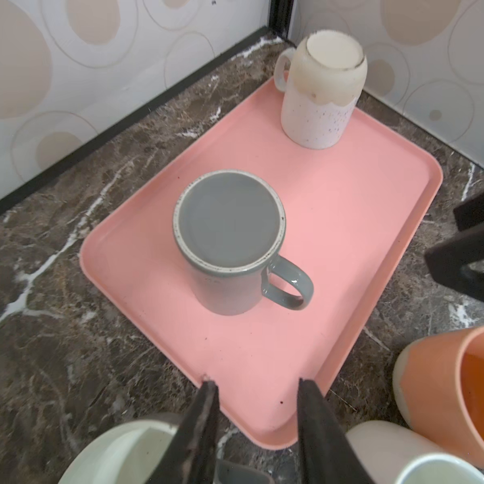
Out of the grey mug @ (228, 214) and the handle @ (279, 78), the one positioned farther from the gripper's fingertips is the handle.
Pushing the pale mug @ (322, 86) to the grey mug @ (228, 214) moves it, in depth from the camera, closer
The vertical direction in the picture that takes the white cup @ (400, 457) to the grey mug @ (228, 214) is up.
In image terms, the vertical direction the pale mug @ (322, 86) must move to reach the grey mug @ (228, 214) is down.
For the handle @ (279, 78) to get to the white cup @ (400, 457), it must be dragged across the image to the right.
